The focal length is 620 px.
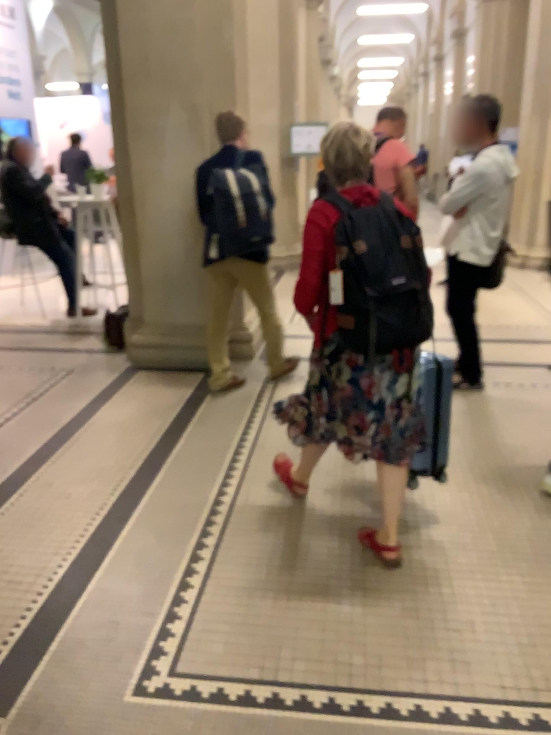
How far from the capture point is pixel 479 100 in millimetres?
3541

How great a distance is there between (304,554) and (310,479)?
0.53m

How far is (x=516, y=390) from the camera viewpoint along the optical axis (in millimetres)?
3986

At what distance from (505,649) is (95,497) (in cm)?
179

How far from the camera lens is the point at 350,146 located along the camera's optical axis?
2.11m

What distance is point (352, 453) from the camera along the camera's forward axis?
2.29 m

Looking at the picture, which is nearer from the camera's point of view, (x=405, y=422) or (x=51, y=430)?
(x=405, y=422)

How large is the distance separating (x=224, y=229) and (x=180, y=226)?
0.81 meters

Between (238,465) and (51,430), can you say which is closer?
(238,465)

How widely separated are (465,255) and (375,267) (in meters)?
1.90

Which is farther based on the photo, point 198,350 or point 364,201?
point 198,350

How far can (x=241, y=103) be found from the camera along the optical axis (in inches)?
175

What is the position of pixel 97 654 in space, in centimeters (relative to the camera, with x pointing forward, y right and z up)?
(192, -55, -90)

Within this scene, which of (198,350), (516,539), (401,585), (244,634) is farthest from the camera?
(198,350)

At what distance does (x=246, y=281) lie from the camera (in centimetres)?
384

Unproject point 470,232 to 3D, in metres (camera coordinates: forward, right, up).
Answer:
(3.66, 1.14, 0.78)

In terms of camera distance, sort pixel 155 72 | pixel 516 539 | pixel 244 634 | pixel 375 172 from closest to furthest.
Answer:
pixel 244 634 < pixel 516 539 < pixel 375 172 < pixel 155 72

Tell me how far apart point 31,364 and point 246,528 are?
269 centimetres

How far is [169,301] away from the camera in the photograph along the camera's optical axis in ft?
14.7

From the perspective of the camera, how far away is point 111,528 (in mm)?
2572

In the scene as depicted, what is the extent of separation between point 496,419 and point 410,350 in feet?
5.80

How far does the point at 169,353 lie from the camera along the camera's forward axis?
4.55m

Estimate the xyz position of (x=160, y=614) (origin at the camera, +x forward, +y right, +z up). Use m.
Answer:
(2.08, -0.39, -0.84)
